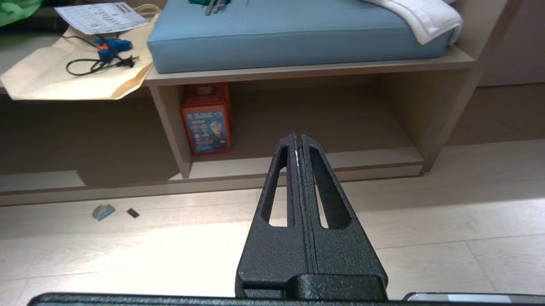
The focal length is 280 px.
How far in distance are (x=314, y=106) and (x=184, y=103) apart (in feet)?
1.699

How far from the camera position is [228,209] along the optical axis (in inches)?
34.88

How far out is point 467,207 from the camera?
0.872 metres

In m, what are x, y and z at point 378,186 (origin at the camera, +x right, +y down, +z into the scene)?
(0.357, 0.107, 0.939)

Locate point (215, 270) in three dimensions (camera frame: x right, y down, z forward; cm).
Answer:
(-15.6, 31.3, 75.0)

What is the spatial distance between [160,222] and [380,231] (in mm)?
667

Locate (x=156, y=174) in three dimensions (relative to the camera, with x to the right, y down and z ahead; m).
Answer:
(-0.382, 0.064, 0.903)

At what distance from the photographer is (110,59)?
0.701 metres

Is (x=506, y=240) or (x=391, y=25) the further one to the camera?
(x=506, y=240)

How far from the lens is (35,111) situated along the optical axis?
3.776 ft

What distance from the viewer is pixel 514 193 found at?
903mm

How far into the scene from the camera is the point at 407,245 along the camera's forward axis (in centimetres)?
79.2

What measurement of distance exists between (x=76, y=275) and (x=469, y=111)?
1548 mm

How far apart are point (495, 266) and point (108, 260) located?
106.2 centimetres

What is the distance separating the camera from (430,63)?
2.229 ft

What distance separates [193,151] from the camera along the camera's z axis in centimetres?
94.7

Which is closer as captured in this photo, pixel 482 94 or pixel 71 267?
pixel 71 267

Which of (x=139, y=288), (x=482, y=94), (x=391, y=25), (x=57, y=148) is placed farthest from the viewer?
(x=482, y=94)

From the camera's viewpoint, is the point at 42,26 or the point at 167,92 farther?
the point at 42,26

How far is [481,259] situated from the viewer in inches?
29.77

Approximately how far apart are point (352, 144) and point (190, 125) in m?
0.552

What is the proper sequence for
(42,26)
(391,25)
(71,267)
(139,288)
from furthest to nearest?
(42,26), (71,267), (139,288), (391,25)

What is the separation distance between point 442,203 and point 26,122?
1570 millimetres
